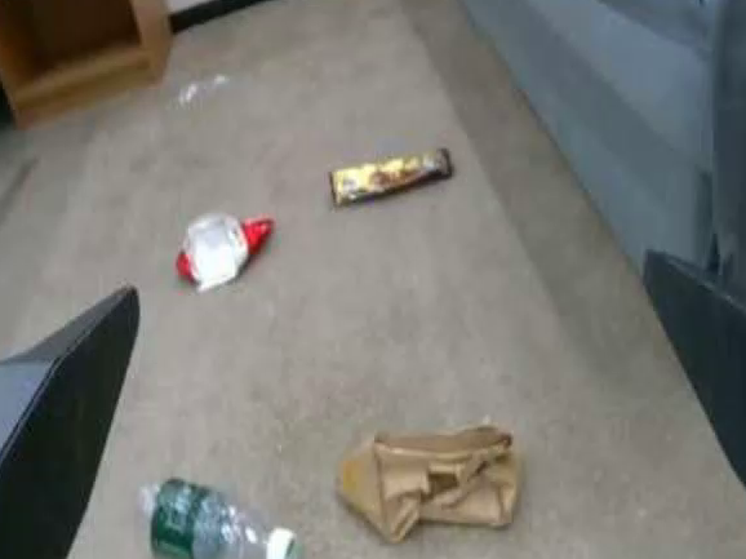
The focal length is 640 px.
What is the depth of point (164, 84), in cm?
169.8
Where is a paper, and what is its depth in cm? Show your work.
Position in the image: (430, 478)
Edge pixels: (339, 492), (520, 476)
Apparent span = √((520 − 339)² + (492 − 476)²) = 182 px
Real span ≈ 17.9 cm
Depth = focal length × real span ÷ apparent span = 640 × 17.9 ÷ 182 = 62.9 cm
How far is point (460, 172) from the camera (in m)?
1.05
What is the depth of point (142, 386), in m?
0.87
